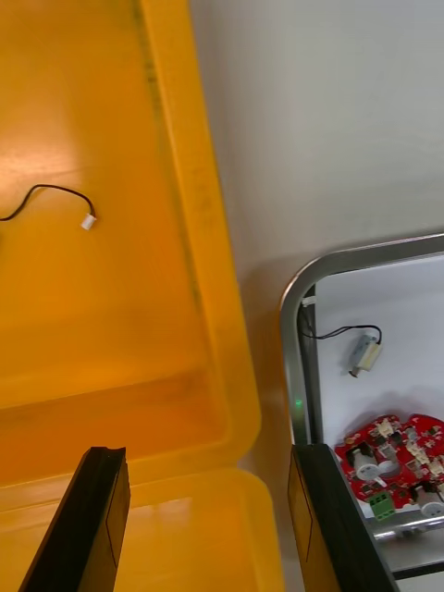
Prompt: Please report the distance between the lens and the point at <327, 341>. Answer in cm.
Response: Along the camera's viewing axis, the point at <327, 341> is 23.9 centimeters out.

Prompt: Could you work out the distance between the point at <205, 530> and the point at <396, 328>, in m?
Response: The segment joining the point at <205, 530> and the point at <396, 328> has a length of 0.208 meters.

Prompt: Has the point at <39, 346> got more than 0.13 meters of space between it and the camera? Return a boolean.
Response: true

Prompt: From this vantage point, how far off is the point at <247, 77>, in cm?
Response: The range from the camera to the point at <247, 77> is 19.4 centimeters.

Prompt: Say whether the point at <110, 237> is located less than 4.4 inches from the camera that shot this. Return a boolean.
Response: false

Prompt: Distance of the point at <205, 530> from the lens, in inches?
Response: The camera is separated from the point at <205, 530> by 10.9 inches.

